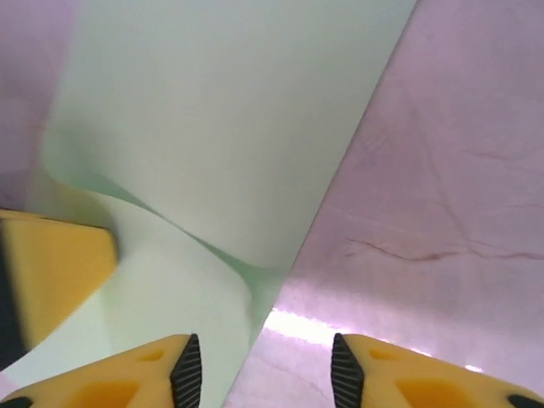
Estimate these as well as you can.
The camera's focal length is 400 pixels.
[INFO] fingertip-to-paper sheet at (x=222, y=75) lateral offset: 1.3 cm left
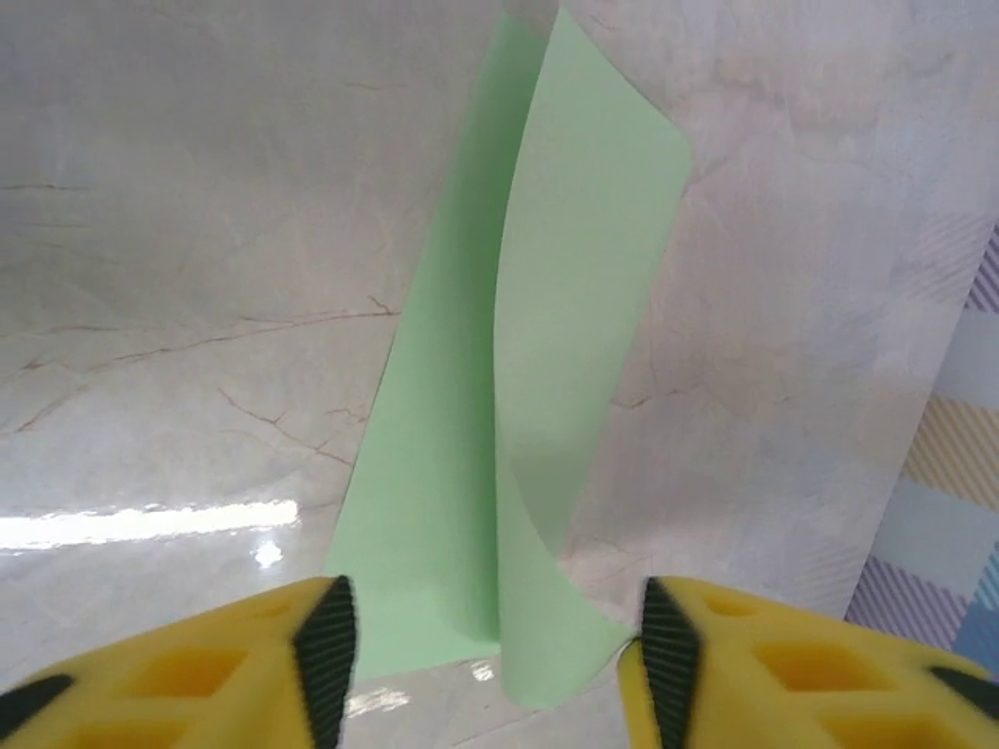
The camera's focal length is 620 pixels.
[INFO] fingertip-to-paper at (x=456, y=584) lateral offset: 1.2 cm left
